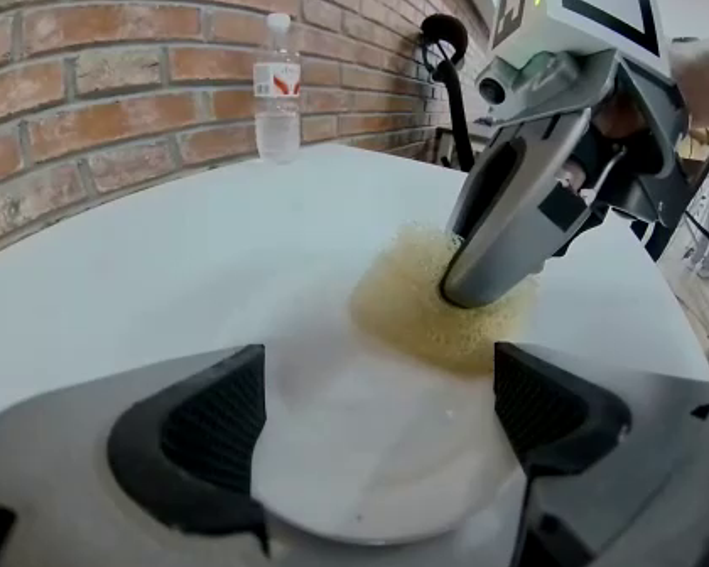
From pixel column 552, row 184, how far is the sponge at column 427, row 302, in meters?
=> Approximately 0.088 m.
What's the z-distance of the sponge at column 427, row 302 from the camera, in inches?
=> 5.5 in or so.
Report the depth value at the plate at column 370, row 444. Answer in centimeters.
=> It's roughly 10.3 cm from the lens.
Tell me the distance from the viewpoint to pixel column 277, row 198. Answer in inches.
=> The depth is 10.9 in.
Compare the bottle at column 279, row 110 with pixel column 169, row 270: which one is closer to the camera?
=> pixel column 169, row 270
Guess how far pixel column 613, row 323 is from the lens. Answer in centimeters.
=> The camera is 13.9 cm from pixel column 613, row 323.
